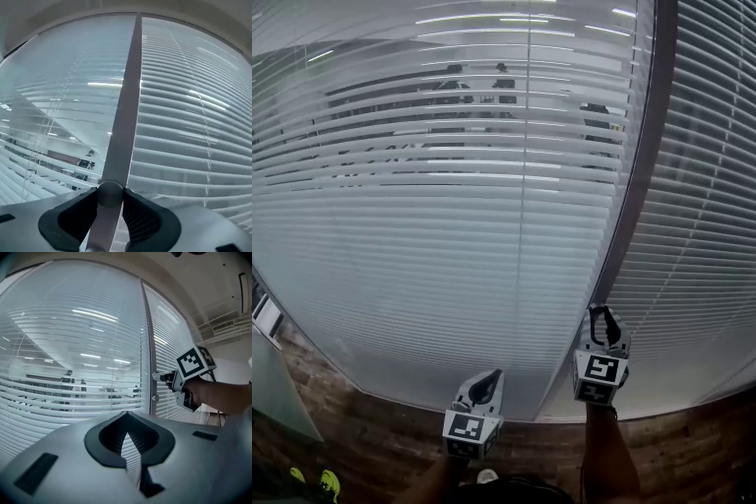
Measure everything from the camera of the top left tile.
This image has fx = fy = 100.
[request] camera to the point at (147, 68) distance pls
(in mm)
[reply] 226
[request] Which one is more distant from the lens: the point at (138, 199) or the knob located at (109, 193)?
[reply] knob located at (109, 193)
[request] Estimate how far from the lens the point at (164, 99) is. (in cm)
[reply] 19.0
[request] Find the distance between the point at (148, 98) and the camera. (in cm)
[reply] 18.8
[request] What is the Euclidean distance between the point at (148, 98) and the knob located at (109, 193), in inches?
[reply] 6.7
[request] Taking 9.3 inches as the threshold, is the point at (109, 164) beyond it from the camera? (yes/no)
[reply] No.
